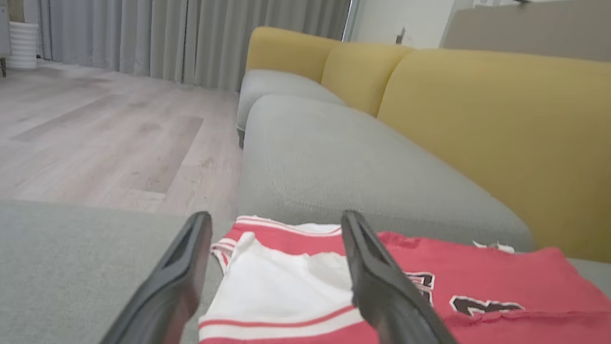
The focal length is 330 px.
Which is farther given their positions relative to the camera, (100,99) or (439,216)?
(100,99)

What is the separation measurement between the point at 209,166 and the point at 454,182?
1023 mm

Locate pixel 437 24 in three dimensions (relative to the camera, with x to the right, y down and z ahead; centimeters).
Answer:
(68.4, -76.7, 183.8)

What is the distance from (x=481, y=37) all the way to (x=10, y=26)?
9.964ft

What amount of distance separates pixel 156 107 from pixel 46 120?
0.74 m

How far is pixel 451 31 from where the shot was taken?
172.2 centimetres

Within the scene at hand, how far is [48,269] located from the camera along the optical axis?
0.23 m

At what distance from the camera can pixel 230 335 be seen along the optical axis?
18.9 centimetres

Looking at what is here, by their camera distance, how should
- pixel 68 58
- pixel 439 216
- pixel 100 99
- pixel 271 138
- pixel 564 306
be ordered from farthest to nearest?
pixel 68 58 → pixel 100 99 → pixel 271 138 → pixel 439 216 → pixel 564 306

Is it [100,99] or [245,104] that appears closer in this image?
[245,104]

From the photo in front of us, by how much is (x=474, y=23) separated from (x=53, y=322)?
182.5 centimetres

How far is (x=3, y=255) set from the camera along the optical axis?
237mm

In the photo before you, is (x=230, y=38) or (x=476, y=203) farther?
(x=230, y=38)

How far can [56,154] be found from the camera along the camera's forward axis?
1223mm

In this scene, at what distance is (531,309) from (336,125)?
75.7 cm

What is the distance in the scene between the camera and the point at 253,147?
2.956 ft

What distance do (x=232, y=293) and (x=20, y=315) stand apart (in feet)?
0.46

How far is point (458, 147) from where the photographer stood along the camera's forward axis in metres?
1.02

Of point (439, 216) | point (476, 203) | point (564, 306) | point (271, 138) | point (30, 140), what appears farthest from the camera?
point (30, 140)

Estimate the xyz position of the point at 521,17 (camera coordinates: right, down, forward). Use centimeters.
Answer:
(79.7, -57.3, 131.7)

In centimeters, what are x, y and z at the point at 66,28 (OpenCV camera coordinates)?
(-227.8, -138.0, 299.9)

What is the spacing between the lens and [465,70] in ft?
3.60

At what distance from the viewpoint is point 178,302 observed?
0.234 ft
